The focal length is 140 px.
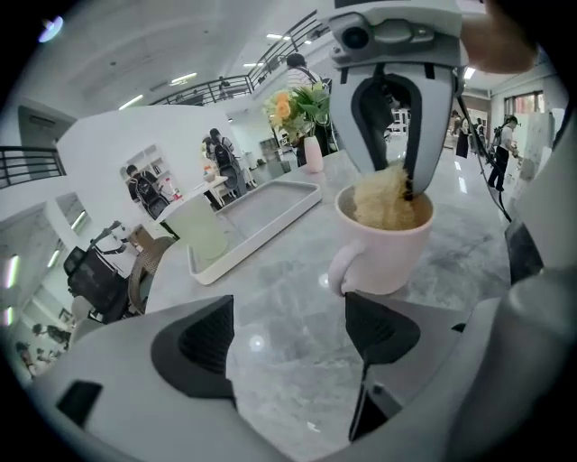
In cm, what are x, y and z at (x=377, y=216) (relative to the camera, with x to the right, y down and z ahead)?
(5.4, -0.8, 7.5)

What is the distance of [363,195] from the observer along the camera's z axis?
75 millimetres

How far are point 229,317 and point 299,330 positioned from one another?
0.089m

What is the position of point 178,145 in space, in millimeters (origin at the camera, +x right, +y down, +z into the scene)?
(-2353, -1782, 2140)

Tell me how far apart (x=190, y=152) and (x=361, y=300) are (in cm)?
363.1

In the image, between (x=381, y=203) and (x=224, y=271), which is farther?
(x=224, y=271)

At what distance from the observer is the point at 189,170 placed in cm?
246.0

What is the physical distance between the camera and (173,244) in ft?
1.244

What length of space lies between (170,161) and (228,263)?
11.076 feet

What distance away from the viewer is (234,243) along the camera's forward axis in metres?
0.249

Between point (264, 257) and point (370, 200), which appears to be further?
point (264, 257)

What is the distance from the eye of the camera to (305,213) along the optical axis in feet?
0.946

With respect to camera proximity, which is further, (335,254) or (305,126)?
(305,126)

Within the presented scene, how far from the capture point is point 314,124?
361mm

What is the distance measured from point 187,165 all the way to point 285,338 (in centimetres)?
352.1

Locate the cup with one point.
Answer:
(389, 254)

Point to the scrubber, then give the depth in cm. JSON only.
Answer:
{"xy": [388, 199], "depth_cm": 6.9}

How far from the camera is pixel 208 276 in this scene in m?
0.193

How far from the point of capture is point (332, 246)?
0.652ft
